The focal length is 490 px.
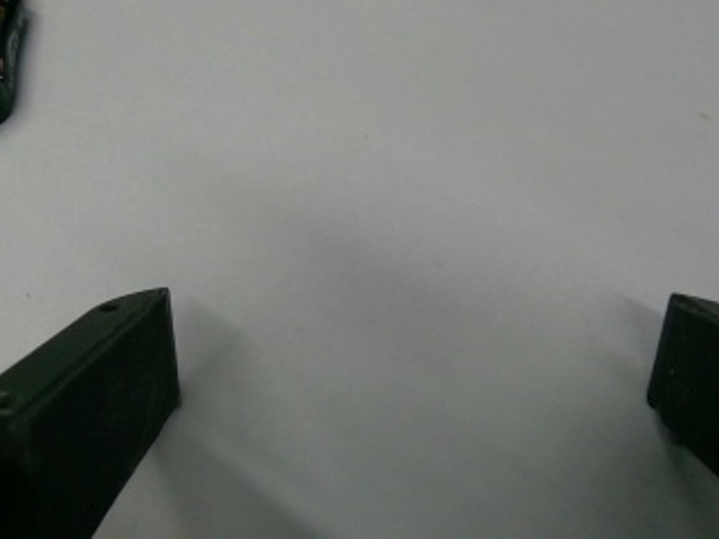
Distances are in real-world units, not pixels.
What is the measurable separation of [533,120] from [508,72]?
1.8 cm

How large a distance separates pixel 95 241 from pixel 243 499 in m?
0.066

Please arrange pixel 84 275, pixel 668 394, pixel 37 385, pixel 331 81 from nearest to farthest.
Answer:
pixel 37 385 < pixel 668 394 < pixel 84 275 < pixel 331 81

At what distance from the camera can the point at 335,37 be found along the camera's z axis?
5.57 inches

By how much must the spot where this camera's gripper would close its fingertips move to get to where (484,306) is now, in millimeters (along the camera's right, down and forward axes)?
(17, 1, -9)

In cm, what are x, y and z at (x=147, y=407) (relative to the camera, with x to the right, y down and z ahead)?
(-3.2, 2.1, 7.4)

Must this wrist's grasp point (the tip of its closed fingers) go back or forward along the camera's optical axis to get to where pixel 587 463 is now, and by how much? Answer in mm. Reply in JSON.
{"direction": "back", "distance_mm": 22}

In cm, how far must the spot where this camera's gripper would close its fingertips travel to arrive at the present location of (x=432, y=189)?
2.7

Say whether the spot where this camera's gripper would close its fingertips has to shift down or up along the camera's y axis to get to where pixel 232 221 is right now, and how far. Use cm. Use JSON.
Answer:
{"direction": "up", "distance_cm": 1.8}

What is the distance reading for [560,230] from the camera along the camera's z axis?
0.112 m

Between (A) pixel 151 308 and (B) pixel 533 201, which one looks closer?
(A) pixel 151 308

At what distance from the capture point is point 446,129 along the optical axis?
125 millimetres

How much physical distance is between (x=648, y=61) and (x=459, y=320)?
0.099m

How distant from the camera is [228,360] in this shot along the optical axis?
0.098 m

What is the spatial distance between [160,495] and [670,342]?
0.092 m

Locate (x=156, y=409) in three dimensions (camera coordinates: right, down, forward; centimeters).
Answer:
(-3.2, 2.2, 7.6)

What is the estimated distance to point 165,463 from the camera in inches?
3.54

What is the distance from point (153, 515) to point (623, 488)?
8.5cm

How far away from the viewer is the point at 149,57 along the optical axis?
0.452 ft

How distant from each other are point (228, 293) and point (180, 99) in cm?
6.0

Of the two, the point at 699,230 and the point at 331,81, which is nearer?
the point at 699,230

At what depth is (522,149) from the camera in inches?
4.82

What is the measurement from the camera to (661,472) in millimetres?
89

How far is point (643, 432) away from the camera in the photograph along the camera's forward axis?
93 millimetres

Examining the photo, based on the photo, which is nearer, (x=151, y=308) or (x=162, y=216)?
(x=151, y=308)

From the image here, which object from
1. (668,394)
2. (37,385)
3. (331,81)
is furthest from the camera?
(331,81)

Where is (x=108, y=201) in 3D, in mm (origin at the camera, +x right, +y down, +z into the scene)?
(-59, -16, 115)
